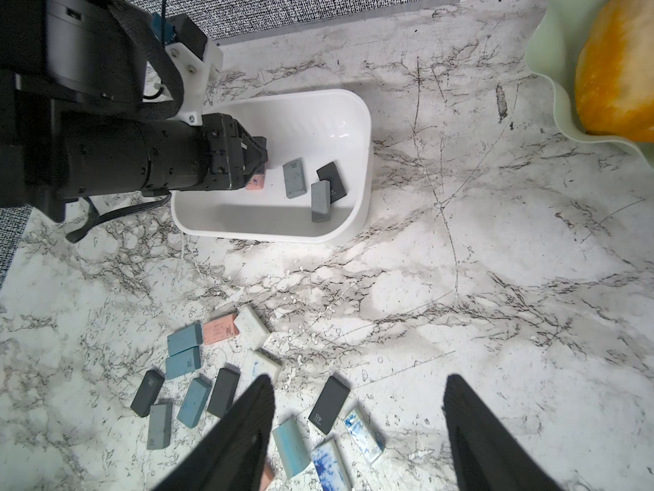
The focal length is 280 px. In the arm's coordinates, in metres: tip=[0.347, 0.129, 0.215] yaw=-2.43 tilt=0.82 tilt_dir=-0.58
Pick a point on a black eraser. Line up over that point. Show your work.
Black eraser: at (333, 395)
Where the gripper would land: (415, 354)
Offset right in the image ≈ -0.086 m
Offset up in the image ≈ -0.040 m
Image right, in the arm's axes = (cos(yaw), sin(yaw)) = (cos(-2.43), sin(-2.43)) = (-0.757, -0.653)
Image up, in the arm's axes = (-sin(yaw), cos(yaw)) = (0.653, -0.757)
Move = offset right · image right + offset up · image up = -0.086 · (-0.757, -0.653) + (-0.040) · (0.653, -0.757) = (0.039, 0.086) m
Goal = tip + move = (0.347, 0.129) + (0.039, 0.086) = (0.386, 0.215) m
Length of the move = √(0.039² + 0.086²) = 0.094 m
Lined up before the move (within 0.02 m)? 0.094 ≥ 0.02, so no
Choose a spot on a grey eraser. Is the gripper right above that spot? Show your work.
Grey eraser: at (294, 167)
Where the gripper would land: (415, 354)
Offset right in the image ≈ -0.146 m
Offset up in the image ≈ 0.212 m
Image right, in the arm's axes = (cos(yaw), sin(yaw)) = (cos(-2.43), sin(-2.43)) = (-0.757, -0.653)
Image up, in the arm's axes = (-sin(yaw), cos(yaw)) = (0.653, -0.757)
Move = offset right · image right + offset up · image up = -0.146 · (-0.757, -0.653) + 0.212 · (0.653, -0.757) = (0.249, -0.065) m
Goal = tip + move = (0.347, 0.129) + (0.249, -0.065) = (0.596, 0.064) m
Length of the move = √(0.249² + (-0.065)²) = 0.257 m
Lined up (within 0.02 m)? 0.257 ≥ 0.02, so no
